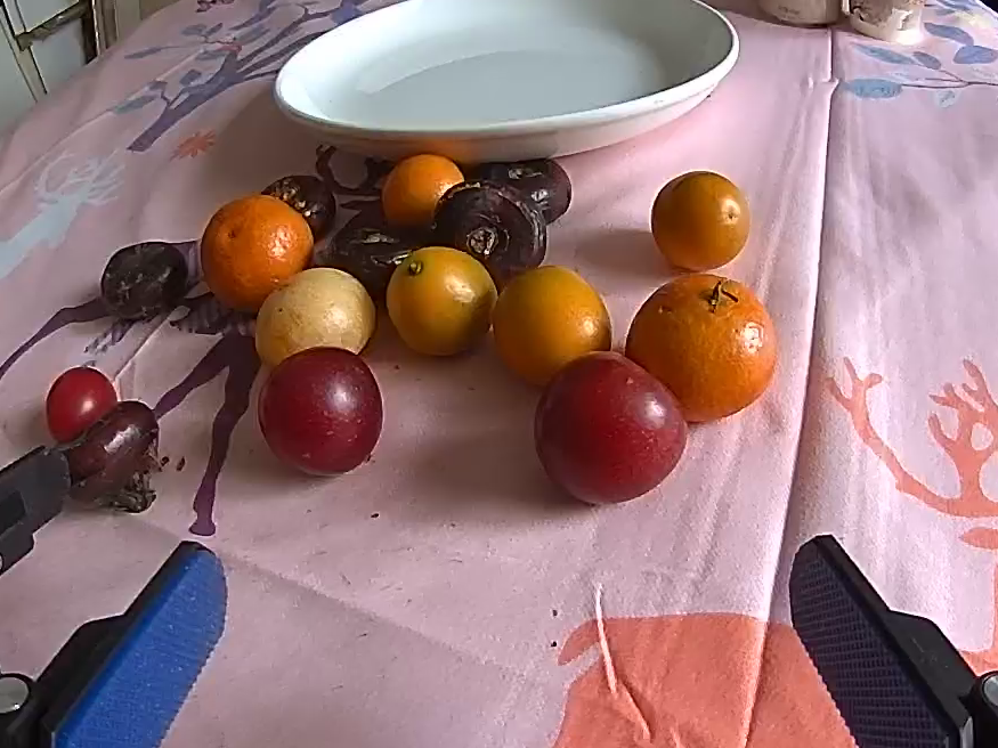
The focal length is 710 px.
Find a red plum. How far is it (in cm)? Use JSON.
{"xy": [609, 428], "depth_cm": 17.5}
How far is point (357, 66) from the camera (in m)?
0.420
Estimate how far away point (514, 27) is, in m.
0.444
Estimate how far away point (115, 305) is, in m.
0.269
